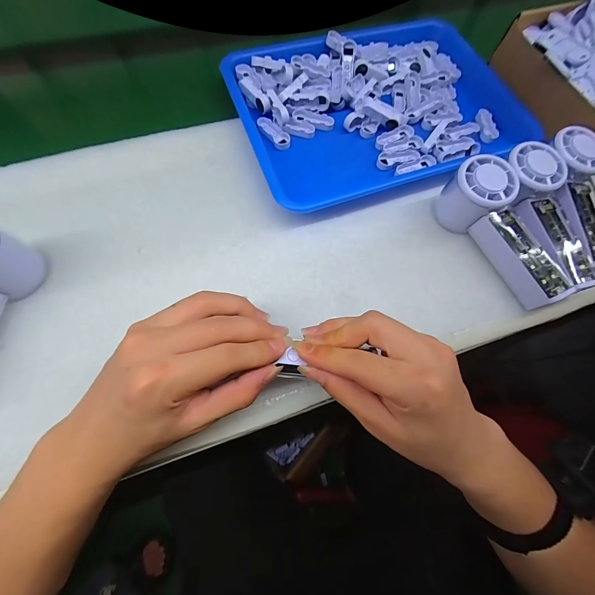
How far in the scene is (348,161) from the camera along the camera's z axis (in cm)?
35.5

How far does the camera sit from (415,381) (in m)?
0.17

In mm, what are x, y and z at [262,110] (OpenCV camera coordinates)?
(-42, -225, 356)

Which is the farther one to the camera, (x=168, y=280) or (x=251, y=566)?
(x=251, y=566)

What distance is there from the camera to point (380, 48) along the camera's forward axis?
1.330ft

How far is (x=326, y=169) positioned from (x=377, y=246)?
0.12 meters

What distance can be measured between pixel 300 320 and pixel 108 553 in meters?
0.84

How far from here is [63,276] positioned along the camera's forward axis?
0.28 m

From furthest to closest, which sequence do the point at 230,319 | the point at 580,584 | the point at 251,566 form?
the point at 251,566
the point at 580,584
the point at 230,319

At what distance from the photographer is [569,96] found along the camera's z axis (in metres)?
0.33

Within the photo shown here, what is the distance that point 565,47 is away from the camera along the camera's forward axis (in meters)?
0.34

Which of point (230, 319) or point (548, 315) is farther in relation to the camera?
point (548, 315)

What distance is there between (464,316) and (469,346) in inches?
1.11

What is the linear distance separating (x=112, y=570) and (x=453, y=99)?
1.15 meters

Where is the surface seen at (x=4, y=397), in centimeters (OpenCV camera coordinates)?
(-24.6, 8.4, 24.8)

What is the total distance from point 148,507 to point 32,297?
0.80 meters

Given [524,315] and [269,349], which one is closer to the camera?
[269,349]

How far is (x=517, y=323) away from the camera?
295mm

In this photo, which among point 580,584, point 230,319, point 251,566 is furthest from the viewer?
point 251,566

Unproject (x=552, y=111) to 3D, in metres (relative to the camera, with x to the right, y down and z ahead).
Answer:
(0.309, -0.225, 0.358)

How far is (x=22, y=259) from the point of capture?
0.27m

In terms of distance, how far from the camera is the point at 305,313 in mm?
280

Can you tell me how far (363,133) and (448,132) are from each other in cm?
10.6
